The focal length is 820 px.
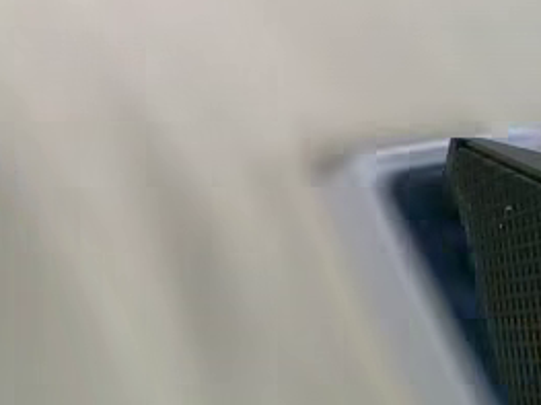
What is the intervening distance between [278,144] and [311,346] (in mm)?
55

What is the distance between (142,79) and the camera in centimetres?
20.8

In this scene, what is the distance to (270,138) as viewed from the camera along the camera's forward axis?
0.731ft

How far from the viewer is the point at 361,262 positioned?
22.1 cm

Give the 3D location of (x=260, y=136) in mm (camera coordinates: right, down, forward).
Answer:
(-3, -18, 221)

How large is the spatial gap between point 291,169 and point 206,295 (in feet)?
0.156

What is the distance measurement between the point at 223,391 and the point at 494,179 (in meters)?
0.102

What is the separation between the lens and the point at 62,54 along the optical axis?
0.198 metres

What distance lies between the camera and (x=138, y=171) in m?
0.196

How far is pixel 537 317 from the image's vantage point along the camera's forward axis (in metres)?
0.088

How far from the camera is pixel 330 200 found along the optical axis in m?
0.224

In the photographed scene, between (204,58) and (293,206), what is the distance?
47 millimetres

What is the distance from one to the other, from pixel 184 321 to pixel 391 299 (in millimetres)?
61

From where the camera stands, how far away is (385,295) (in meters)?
0.220

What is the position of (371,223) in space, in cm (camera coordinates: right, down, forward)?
(2.6, 0.5, 22.8)

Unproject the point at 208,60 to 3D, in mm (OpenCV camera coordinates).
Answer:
(-17, -39, 223)

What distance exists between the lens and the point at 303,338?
20.2cm
